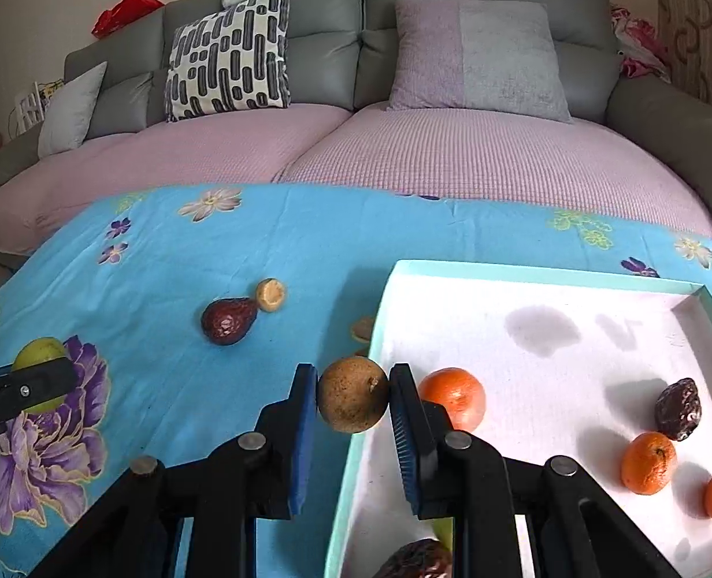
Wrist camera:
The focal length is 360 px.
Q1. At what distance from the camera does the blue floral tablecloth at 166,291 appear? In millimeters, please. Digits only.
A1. 293

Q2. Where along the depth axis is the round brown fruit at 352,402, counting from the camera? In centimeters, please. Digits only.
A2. 10.8

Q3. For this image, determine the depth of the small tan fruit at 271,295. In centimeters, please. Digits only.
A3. 26.3

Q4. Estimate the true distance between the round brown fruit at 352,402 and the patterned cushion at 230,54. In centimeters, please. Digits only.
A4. 95.2

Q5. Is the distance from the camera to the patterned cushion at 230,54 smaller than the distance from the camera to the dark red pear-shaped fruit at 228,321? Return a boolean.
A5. False

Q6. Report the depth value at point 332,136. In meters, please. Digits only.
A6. 0.601

